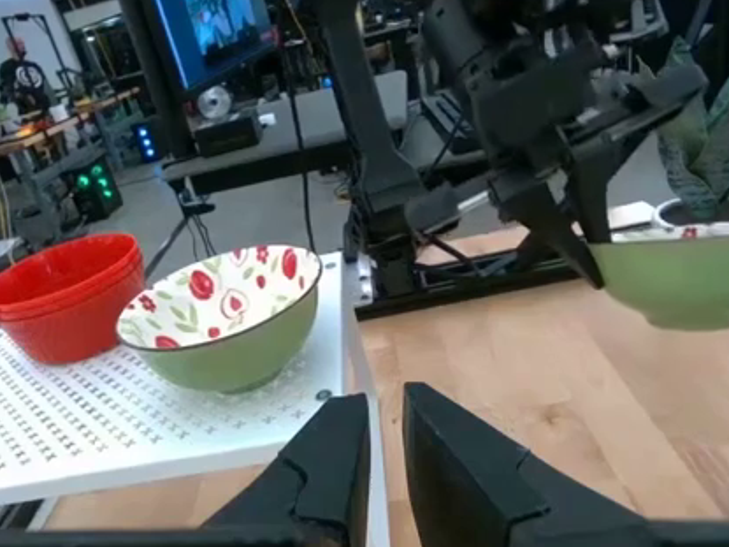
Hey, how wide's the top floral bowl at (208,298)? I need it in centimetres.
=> 9.7 centimetres
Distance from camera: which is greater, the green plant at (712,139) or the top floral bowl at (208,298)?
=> the green plant
